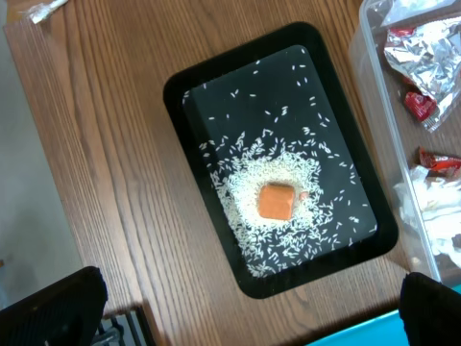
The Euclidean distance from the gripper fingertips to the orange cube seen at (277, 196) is 0.262 meters.
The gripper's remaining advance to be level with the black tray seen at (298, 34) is 0.331 meters.
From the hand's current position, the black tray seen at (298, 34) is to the right.
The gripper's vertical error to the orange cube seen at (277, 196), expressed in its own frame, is 0.107 meters down.
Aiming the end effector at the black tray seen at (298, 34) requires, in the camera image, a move up.
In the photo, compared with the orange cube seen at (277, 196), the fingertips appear lower.
